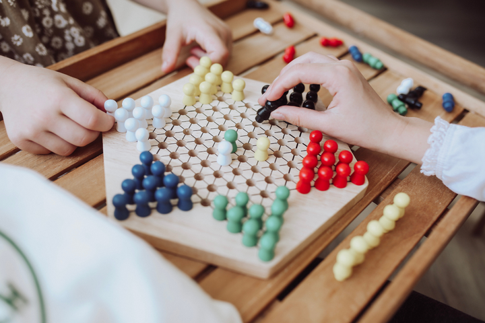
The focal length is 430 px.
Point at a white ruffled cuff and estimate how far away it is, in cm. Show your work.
Pixel: (434, 149)
Endpoints: (428, 175), (441, 118)
Size in pixels = √((441 - 428)² + (175 - 118)²) = 58 px
Actual size ≈ 5.5 cm
Depth = focal length × actual size / size in pixels = 430 × 5.5 / 58 = 40.8 cm
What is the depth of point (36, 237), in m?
0.299
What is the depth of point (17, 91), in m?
0.407
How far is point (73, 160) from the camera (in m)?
0.422
